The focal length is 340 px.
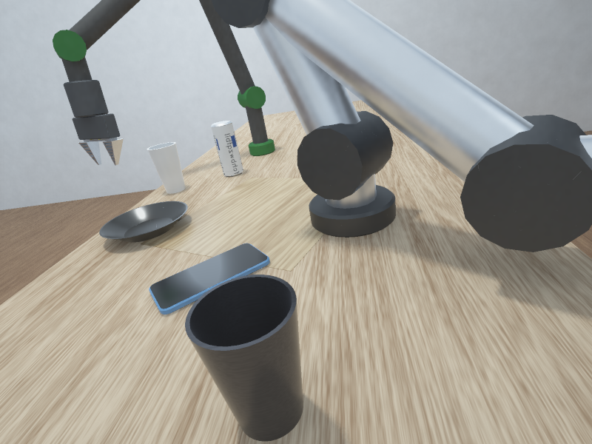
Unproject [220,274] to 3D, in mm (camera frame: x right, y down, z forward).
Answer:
(-98, 68, 439)

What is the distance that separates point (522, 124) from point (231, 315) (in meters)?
0.31

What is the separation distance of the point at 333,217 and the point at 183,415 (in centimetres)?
30.0

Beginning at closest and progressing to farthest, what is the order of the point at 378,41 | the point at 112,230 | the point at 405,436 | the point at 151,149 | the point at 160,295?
the point at 405,436, the point at 378,41, the point at 160,295, the point at 112,230, the point at 151,149

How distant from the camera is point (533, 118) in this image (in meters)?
0.34

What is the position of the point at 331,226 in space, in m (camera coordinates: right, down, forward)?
(0.052, 0.007, 0.488)

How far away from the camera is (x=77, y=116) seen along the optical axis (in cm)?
78.0

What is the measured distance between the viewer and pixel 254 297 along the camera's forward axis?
260 mm

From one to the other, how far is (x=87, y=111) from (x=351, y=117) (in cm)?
64.2

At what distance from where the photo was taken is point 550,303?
1.035ft

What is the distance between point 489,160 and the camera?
0.30 meters

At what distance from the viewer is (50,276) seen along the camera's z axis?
53.5 centimetres

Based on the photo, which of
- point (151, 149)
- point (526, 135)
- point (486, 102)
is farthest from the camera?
point (151, 149)

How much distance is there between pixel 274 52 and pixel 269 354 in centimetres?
39.2

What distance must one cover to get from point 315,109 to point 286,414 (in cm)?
35.9

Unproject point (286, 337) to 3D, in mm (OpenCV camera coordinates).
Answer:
(-6, 71, 208)

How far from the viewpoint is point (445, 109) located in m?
0.33

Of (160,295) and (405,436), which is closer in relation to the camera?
(405,436)

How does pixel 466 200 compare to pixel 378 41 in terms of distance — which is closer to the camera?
pixel 466 200

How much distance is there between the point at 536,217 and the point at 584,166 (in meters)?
0.05

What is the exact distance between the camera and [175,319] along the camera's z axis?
0.39 m

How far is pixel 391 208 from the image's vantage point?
1.610ft
